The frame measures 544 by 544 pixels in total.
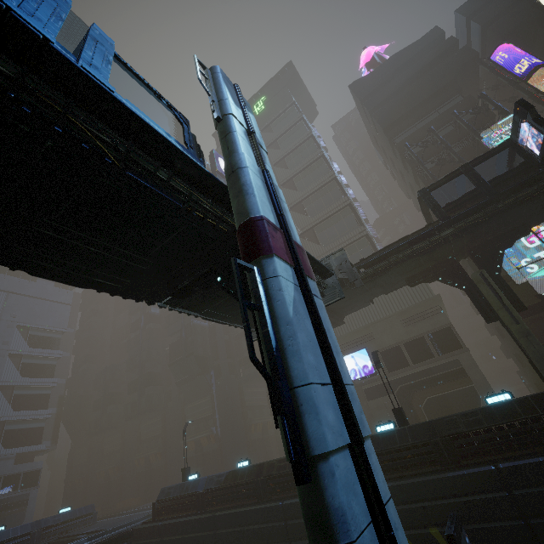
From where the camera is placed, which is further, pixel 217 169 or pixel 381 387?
pixel 217 169

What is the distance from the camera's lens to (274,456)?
138ft

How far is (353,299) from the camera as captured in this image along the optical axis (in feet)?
72.2

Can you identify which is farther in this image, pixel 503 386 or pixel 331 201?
pixel 503 386

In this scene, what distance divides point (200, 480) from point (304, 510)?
23882 millimetres

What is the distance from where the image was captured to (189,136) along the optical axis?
26.8 feet

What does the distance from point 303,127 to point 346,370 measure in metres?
55.1

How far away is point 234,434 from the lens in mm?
38031

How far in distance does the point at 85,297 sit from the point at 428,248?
8401 cm

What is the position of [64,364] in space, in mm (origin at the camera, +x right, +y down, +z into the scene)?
(-47491, 21075, 62156)

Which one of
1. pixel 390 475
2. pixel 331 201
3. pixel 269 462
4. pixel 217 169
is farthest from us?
pixel 331 201

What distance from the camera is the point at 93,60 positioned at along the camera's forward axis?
5.70m

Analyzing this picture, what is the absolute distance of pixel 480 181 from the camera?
17.0m

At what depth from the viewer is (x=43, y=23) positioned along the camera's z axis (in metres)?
4.98

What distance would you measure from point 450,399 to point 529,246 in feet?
49.6

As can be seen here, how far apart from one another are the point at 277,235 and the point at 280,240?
0.37ft

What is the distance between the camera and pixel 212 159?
127 feet

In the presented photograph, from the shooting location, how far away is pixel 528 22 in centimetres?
2903

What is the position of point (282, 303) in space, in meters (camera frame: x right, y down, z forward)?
(0.19, 0.58, 4.93)

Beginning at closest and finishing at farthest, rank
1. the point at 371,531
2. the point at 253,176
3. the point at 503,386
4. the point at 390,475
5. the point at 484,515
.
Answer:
1. the point at 371,531
2. the point at 253,176
3. the point at 484,515
4. the point at 390,475
5. the point at 503,386

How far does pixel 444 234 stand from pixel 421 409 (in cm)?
1882

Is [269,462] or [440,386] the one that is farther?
[440,386]

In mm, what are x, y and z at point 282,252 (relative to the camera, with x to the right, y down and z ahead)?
(231, -435, 5922)
